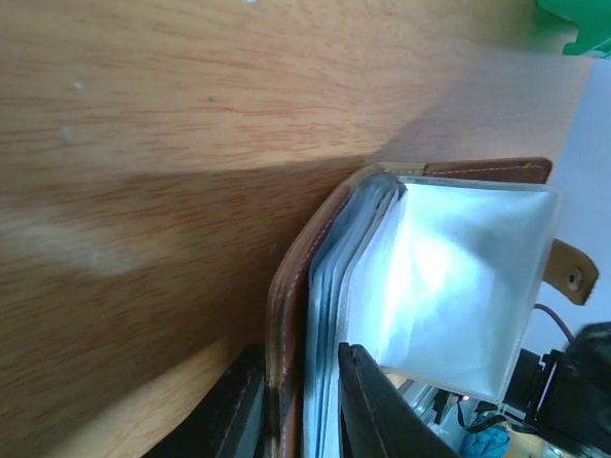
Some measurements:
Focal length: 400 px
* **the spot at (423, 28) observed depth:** 14 cm
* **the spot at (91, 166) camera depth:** 6 cm
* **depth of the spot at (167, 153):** 8 cm
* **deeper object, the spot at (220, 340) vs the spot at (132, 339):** the spot at (220, 340)
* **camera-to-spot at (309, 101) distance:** 10 cm
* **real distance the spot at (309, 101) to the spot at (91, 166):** 6 cm
